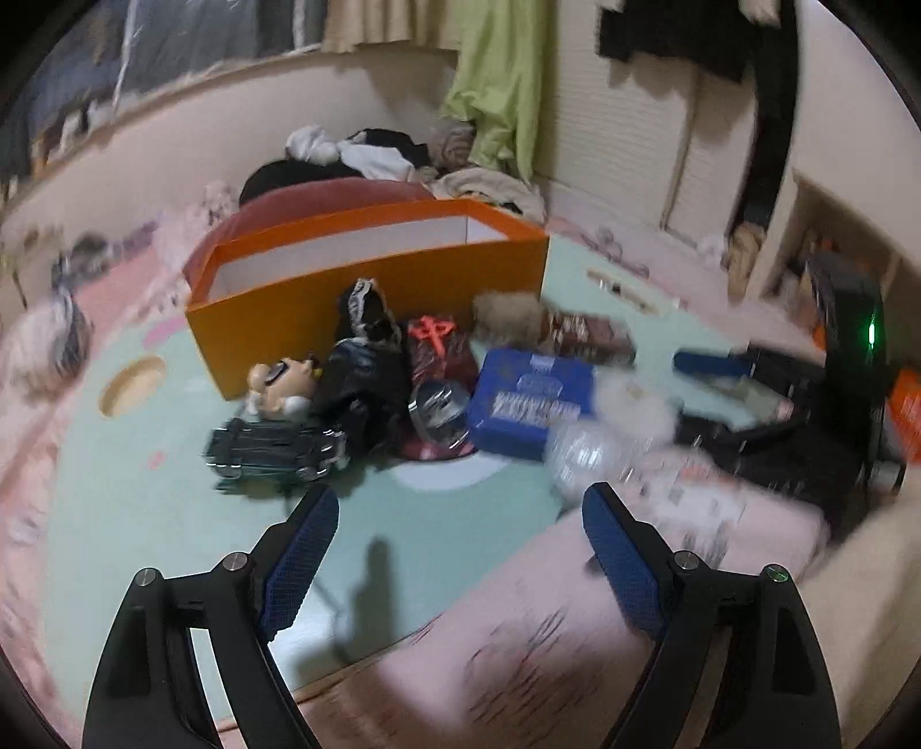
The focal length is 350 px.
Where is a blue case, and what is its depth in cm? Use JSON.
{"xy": [522, 393], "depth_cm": 18.5}
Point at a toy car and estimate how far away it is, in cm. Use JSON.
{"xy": [286, 453], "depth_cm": 15.3}
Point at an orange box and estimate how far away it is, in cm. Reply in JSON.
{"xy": [266, 292], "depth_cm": 17.1}
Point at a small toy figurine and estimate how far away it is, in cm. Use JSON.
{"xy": [282, 391], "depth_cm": 16.9}
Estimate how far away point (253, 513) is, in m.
0.148
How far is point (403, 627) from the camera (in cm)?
11.9
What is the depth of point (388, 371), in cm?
17.4
